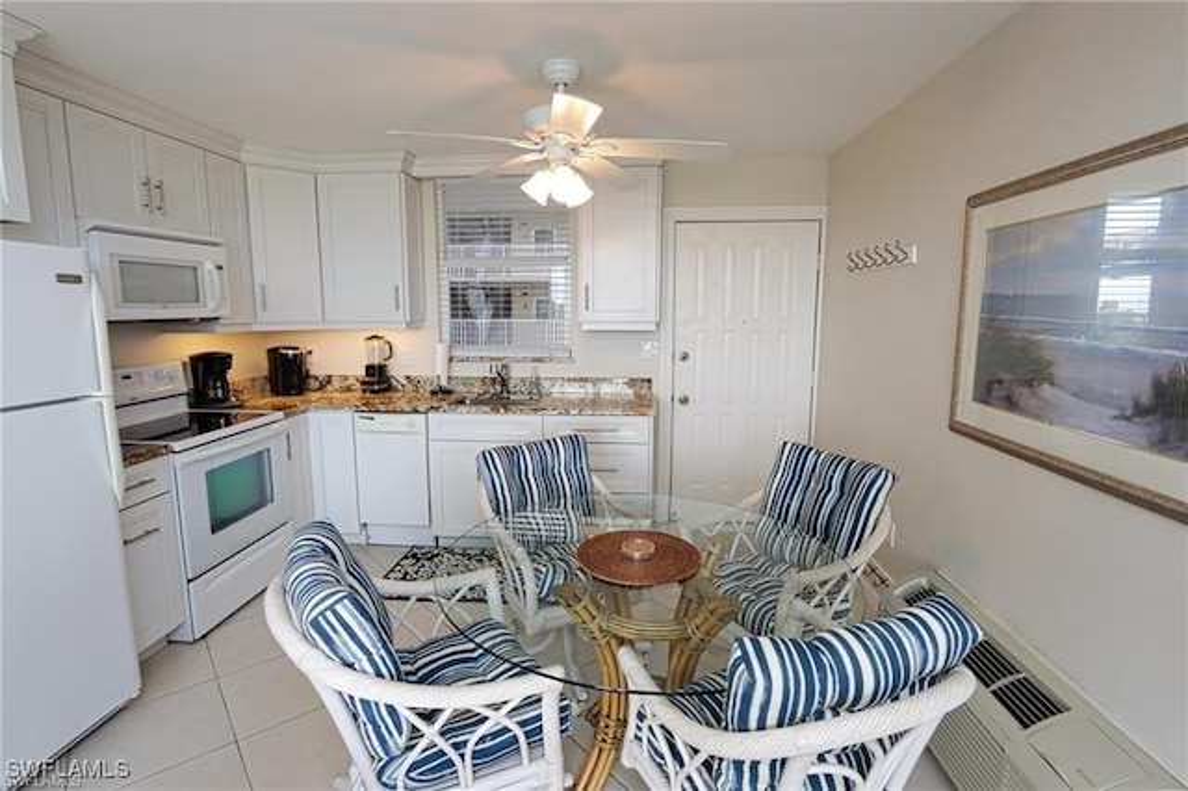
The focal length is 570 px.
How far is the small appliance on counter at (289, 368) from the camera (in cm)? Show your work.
Opposite edges: (286, 345), (286, 396)
Actual size ≈ 32.9 cm
Size in pixels = 396 - 345 = 51 px
Depth = focal length × actual size / size in pixels = 570 × 32.9 / 51 = 367.7 cm
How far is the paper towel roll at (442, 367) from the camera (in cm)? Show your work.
Opposite edges: (441, 342), (441, 386)
Actual size ≈ 29.3 cm
Size in pixels = 386 - 342 = 44 px
Depth = focal length × actual size / size in pixels = 570 × 29.3 / 44 = 379.6 cm
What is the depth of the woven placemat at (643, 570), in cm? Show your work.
Opposite edges: (576, 558), (701, 558)
Actual size ≈ 38.6 cm
Size in pixels = 701 - 576 = 125 px
Depth = focal length × actual size / size in pixels = 570 × 38.6 / 125 = 176.0 cm
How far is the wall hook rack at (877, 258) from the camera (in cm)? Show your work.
Opposite edges: (846, 260), (918, 251)
Actual size ≈ 36.3 cm
Size in pixels = √((918 - 846)² + (260 - 251)²) = 73 px
Depth = focal length × actual size / size in pixels = 570 × 36.3 / 73 = 283.4 cm
